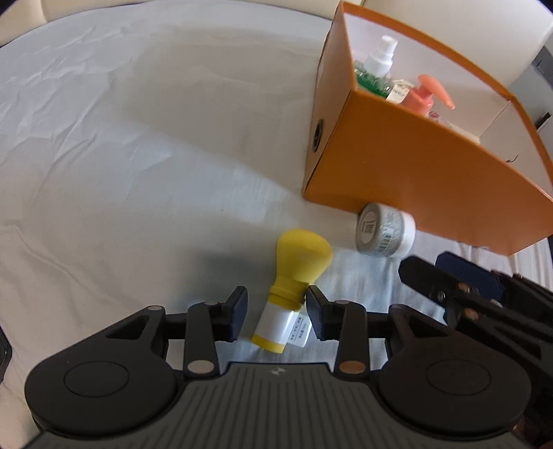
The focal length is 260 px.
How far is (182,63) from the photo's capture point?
28.9 cm

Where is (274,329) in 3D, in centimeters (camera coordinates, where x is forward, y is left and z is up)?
(15.4, 0.2, -6.1)

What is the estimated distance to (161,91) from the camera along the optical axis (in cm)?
26.1

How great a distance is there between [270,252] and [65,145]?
0.264 metres

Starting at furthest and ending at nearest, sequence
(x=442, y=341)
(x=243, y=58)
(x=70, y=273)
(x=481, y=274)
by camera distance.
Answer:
(x=243, y=58) → (x=70, y=273) → (x=481, y=274) → (x=442, y=341)

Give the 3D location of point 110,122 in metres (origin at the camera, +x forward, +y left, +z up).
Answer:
(0.231, 0.193, 0.124)

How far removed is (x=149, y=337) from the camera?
0.070 m

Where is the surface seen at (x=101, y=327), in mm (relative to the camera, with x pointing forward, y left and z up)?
(156, 137, -74)

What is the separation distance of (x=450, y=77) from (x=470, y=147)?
231mm

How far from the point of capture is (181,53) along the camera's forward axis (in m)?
0.299

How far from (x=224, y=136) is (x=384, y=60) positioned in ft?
0.574

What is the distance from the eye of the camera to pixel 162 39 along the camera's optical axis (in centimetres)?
31.3

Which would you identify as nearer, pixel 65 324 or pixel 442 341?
pixel 442 341

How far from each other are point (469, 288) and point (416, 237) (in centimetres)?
14.1

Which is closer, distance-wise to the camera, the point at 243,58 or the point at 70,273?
the point at 70,273

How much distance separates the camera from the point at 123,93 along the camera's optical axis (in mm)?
252

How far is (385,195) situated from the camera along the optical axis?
0.685 feet

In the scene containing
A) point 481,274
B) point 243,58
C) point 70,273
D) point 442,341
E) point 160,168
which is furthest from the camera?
point 243,58

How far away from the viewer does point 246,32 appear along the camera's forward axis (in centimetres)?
35.0

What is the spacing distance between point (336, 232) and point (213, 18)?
47.4 cm

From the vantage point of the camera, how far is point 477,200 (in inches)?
7.18

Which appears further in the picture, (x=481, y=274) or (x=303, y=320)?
(x=303, y=320)

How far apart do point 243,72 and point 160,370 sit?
34.6cm
